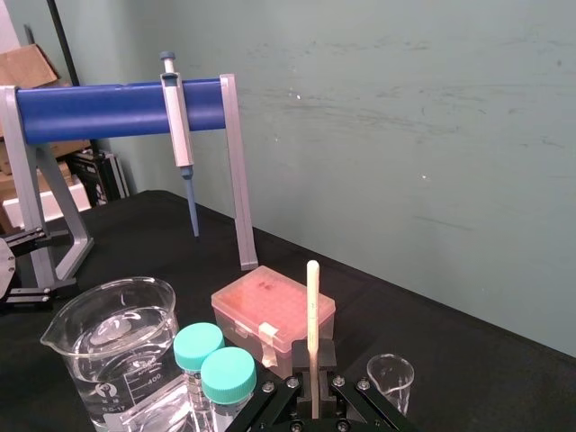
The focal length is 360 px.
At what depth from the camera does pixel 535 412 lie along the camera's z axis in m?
0.314

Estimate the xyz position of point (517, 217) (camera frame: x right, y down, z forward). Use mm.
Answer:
(389, -8, 606)

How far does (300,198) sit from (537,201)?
0.536 m

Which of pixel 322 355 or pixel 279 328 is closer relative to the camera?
pixel 322 355

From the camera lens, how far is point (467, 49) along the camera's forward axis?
0.567 meters

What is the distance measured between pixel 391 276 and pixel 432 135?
344 mm

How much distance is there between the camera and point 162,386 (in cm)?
27.6

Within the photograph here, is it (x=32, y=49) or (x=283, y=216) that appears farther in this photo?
(x=32, y=49)

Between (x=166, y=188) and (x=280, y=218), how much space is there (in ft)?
2.264

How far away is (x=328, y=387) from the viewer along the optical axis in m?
0.147

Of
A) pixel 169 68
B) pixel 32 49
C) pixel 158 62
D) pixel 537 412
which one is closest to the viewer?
pixel 537 412

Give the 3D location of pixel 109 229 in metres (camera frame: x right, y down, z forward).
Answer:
(-0.355, 0.016, 0.688)

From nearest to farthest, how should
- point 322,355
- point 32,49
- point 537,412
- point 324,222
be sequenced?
point 322,355 → point 537,412 → point 324,222 → point 32,49

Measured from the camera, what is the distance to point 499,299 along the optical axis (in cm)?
67.8

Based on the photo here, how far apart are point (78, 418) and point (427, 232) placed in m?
0.649

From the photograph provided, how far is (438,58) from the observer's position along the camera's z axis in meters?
0.601

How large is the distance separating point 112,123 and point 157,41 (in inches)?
32.66

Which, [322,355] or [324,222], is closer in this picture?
[322,355]

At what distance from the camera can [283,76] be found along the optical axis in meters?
0.841

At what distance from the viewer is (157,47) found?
1154 mm

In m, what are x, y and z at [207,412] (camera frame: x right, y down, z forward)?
(-0.061, 0.138, 0.254)

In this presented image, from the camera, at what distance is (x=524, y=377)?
34.6cm

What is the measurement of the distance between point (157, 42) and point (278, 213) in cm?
69.6
